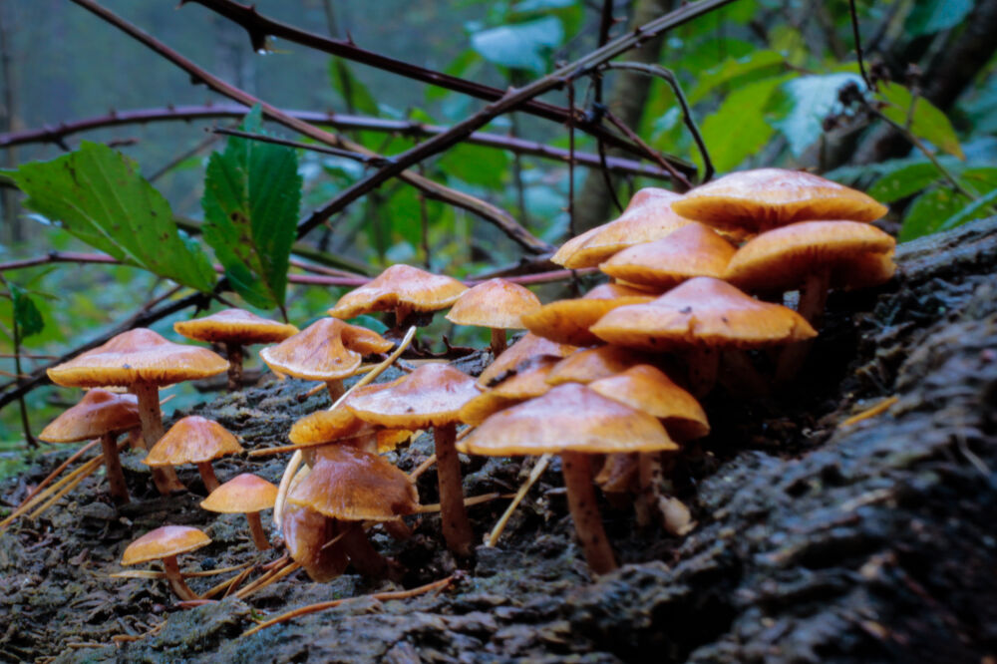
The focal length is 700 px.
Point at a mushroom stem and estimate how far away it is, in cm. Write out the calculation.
Location: (452, 492)
Opposite edges: (442, 425), (460, 555)
Size in the image = √((460 − 442)² + (555 − 425)²) = 131 px
Actual size ≈ 2.6 cm
Distance from the camera = focal length × actual size ÷ size in the image = 700 × 2.6 ÷ 131 = 13.9 cm
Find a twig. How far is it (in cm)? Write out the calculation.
Location: (338, 602)
Opposite edges: (242, 634), (456, 578)
Size in the image = √((456 − 242)² + (634 − 578)²) = 221 px
Actual size ≈ 4.0 cm
Distance from the camera = focal length × actual size ÷ size in the image = 700 × 4.0 ÷ 221 = 12.7 cm
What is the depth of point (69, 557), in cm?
17.7
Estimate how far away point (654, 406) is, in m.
0.101
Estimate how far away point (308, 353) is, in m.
0.150
